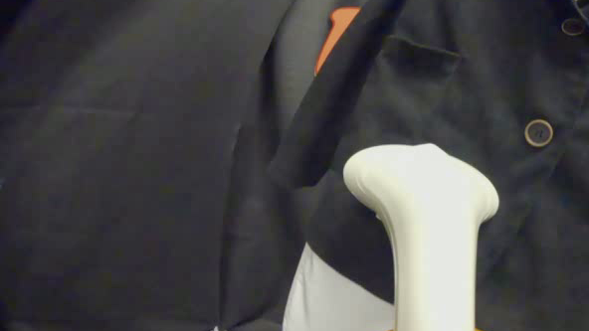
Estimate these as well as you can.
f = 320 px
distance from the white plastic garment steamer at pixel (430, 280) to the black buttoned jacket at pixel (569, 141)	18 cm
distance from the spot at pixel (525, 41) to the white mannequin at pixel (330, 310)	32 cm
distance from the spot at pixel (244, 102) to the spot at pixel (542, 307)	79 cm
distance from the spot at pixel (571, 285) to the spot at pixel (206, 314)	117 cm
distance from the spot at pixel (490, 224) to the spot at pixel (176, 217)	84 cm
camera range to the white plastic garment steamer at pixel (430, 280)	10 cm
